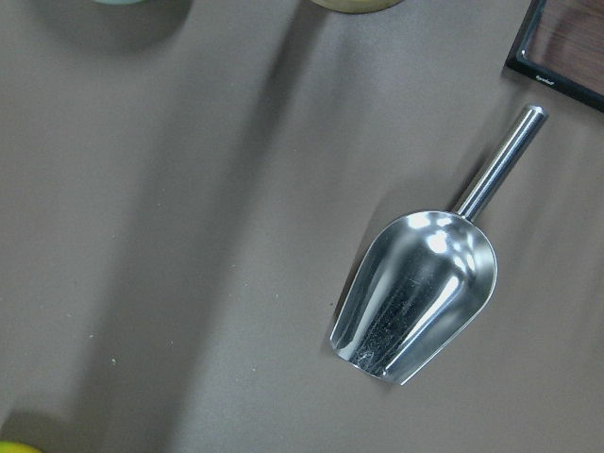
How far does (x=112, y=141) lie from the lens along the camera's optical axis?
13.74 inches

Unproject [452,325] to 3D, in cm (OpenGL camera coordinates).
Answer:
(11.5, -7.7, -33.5)

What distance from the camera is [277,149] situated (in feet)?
1.17

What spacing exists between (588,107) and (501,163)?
0.411 ft

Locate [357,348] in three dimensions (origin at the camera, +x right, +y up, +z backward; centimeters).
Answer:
(4.4, -10.0, -35.4)

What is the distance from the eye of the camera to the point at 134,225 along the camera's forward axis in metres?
0.35

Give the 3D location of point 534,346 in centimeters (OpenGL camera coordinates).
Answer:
(19.7, -10.4, -37.1)

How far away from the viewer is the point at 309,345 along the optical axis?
36.2 cm

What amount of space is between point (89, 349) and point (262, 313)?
14.3 centimetres

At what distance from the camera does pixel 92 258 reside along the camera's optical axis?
351mm

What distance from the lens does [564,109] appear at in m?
0.37

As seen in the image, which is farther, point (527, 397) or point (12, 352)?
point (527, 397)

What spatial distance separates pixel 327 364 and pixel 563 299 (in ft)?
0.68

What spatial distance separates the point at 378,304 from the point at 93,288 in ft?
0.75

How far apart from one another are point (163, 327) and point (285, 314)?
10.0 centimetres

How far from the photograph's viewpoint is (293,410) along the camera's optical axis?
363 mm

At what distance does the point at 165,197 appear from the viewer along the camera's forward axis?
13.88 inches

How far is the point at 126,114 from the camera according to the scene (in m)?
0.35

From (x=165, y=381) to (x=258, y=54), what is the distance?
0.909 feet
